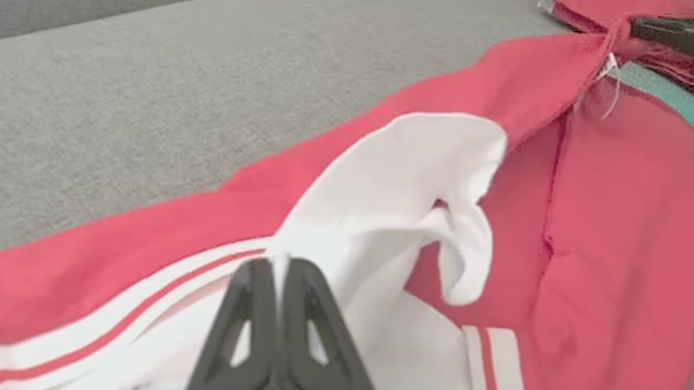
Say which is more distant from the camera: the garment at (612, 254) or the surface at (46, 385). Answer: That would be the garment at (612, 254).
Give the depth of the surface at (525, 45) relative to the camera. No need to be exact. Answer: It's 38 centimetres away.
How far would I have to move to get from the garment at (612, 254) to the surface at (435, 70) in a straight line? No need to be exact. Answer: Approximately 15 centimetres.
Looking at this photo, what's the depth of the surface at (246, 188)? No need to be exact. Answer: 24 centimetres from the camera.
